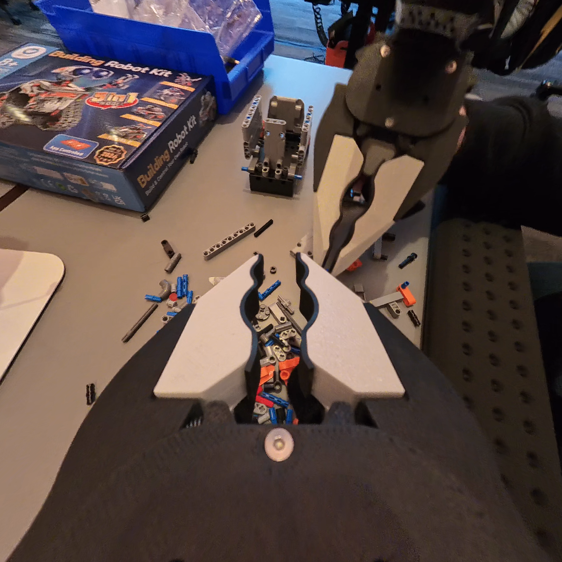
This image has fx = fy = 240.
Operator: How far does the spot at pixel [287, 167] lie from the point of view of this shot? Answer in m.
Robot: 0.293 m.
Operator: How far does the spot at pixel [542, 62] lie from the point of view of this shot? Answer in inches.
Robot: 50.4 in.
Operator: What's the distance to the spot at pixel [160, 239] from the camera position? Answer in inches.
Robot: 10.8 in.
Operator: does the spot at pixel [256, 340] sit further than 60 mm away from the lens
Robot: Yes.
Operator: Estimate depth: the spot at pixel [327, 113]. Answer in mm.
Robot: 165 mm.
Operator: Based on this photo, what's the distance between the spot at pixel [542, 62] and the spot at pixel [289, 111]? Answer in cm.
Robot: 196.8 cm.
